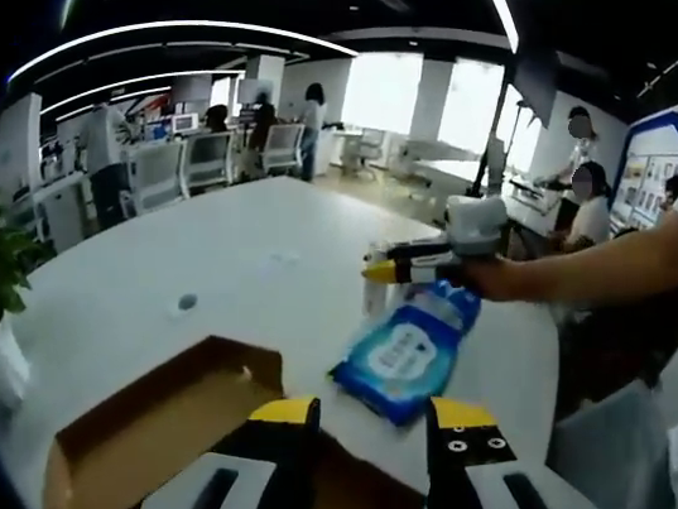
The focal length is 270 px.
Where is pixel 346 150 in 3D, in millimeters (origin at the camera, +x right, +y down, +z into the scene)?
(96, -1836, 4499)

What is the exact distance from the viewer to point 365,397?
0.28m

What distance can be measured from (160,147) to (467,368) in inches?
85.34

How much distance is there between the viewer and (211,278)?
1.625ft

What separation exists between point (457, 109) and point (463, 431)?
4769 mm

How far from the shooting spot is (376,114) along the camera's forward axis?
4444 mm

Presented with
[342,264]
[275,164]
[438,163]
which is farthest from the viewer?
[275,164]

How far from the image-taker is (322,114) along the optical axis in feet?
10.27

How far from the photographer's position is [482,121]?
3.50m

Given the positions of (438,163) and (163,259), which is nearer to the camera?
(163,259)

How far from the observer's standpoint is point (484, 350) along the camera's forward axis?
14.94 inches

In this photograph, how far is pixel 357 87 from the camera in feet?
14.59

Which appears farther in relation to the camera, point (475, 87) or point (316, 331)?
point (475, 87)

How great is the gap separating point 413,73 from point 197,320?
5.00 m

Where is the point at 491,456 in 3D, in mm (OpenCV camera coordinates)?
(43, 59, 52)

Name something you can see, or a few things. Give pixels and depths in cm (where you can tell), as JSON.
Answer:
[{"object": "blue soft wipes pack", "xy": [404, 355], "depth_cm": 32.5}, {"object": "brown cardboard shoe box", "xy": [145, 431]}]

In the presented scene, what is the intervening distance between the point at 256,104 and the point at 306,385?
3697 millimetres

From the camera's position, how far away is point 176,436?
213 mm
